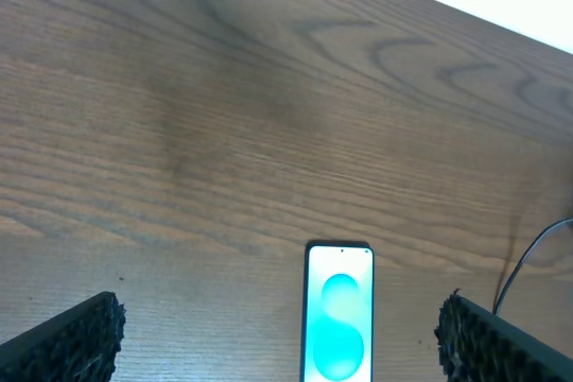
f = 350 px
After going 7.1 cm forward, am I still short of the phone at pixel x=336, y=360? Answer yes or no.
yes
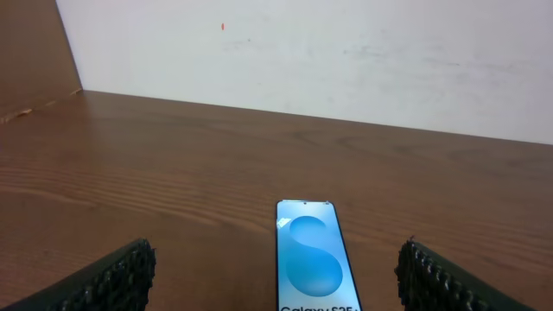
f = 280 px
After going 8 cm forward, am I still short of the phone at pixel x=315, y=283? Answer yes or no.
yes
